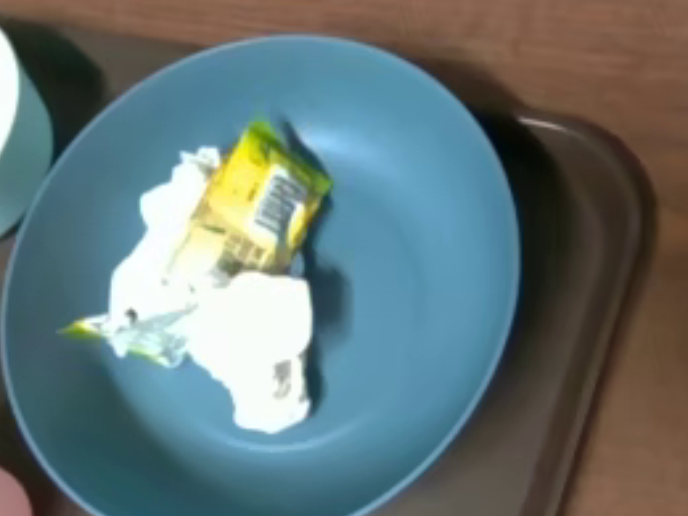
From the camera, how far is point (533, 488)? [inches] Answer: 12.0in
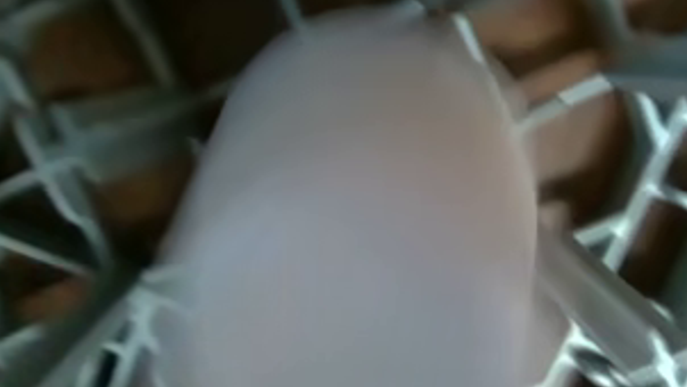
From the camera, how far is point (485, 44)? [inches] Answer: 8.0in
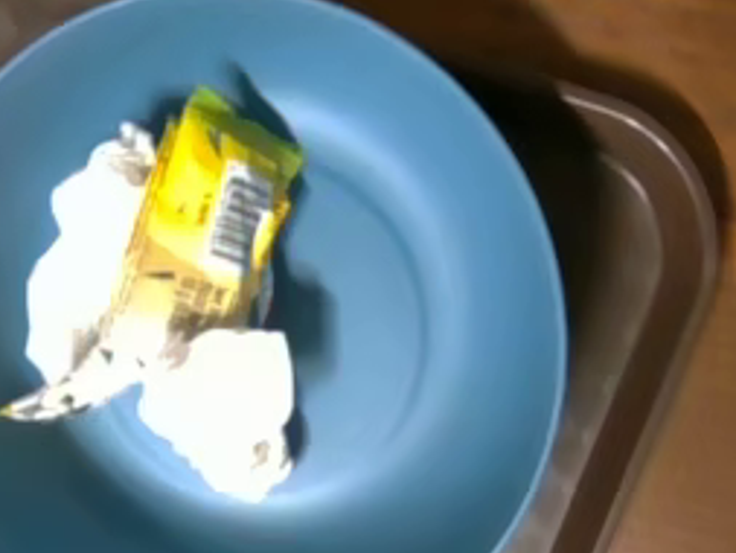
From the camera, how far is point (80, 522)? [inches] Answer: 12.1in
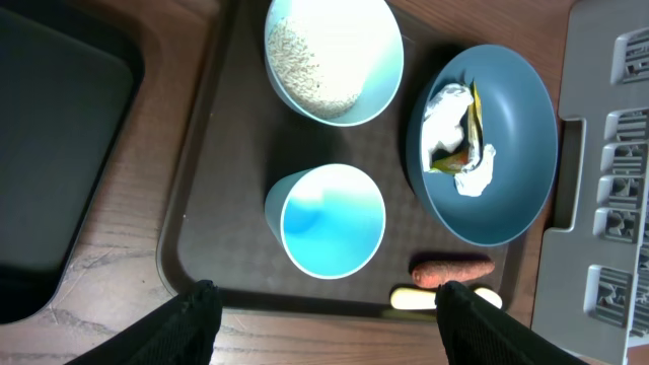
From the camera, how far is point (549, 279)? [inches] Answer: 17.3in
